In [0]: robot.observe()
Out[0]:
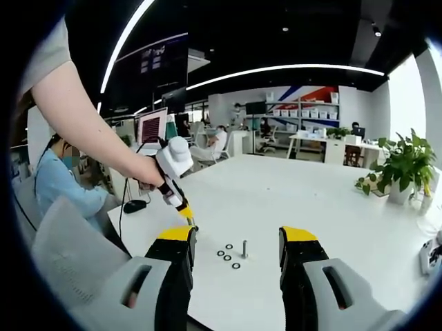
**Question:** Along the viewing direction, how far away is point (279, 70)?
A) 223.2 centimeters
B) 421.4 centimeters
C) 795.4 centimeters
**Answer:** B

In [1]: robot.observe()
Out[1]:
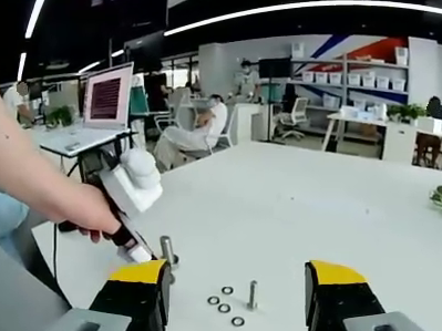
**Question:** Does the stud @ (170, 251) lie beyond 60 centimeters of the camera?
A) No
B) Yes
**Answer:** A

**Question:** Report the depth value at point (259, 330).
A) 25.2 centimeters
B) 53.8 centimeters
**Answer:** A

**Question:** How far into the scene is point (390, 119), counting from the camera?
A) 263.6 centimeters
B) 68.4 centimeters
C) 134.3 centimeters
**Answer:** A

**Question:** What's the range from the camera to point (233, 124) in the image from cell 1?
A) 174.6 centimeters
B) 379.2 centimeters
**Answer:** B

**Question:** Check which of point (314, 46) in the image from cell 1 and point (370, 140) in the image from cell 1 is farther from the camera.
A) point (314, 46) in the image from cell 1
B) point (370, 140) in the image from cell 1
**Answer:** A

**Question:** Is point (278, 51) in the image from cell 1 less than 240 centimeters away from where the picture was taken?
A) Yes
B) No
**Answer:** B

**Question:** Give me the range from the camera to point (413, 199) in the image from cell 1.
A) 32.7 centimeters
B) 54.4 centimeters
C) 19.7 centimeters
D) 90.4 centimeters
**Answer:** B

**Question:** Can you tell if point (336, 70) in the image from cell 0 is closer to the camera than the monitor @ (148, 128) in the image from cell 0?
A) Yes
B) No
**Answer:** B

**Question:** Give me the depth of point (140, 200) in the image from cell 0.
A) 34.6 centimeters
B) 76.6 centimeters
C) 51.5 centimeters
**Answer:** C

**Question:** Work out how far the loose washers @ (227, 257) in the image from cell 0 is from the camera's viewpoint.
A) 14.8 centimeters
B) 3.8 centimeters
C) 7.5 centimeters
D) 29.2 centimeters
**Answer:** D

